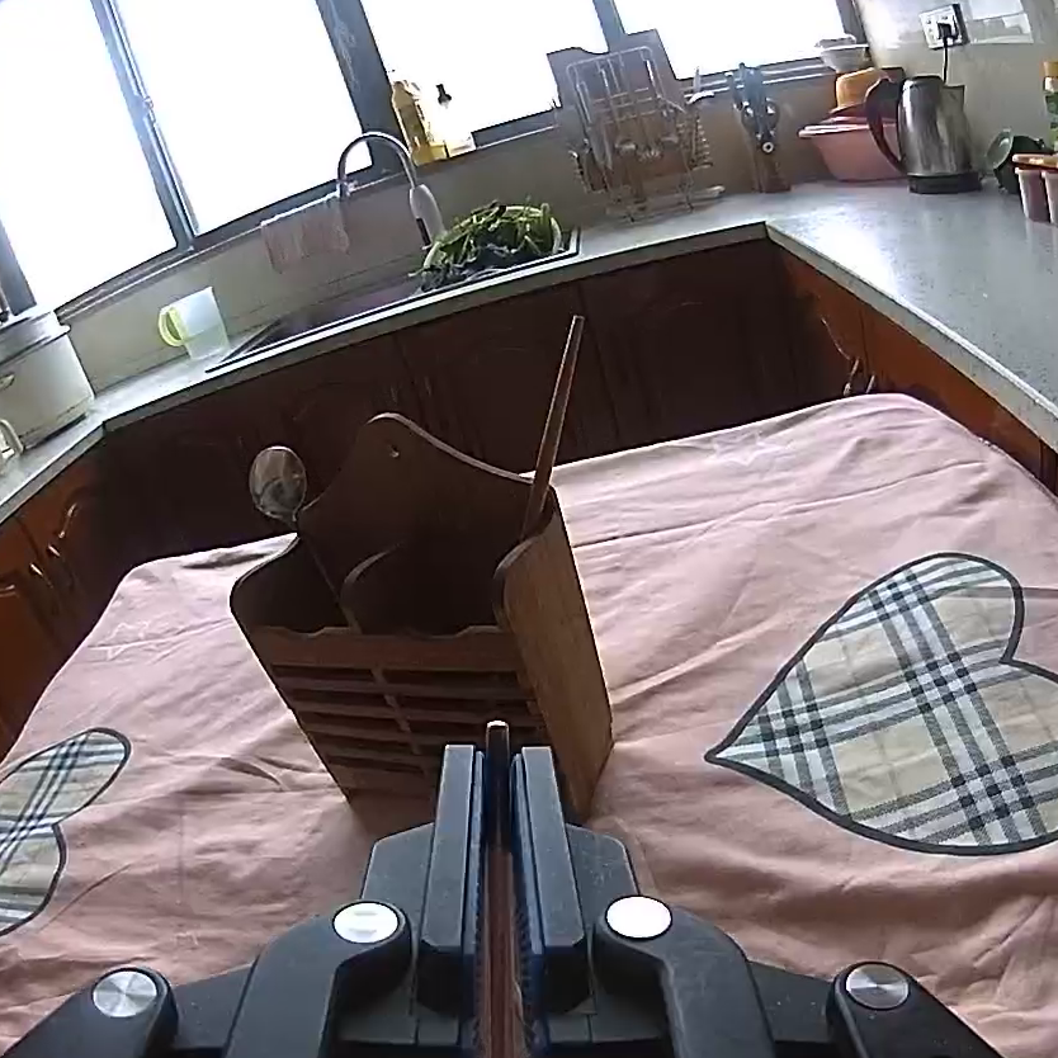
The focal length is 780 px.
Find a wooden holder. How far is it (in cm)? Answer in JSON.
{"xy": [376, 671], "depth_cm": 34.0}
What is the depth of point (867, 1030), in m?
0.055
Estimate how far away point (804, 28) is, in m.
1.552
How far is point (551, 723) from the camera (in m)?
0.323
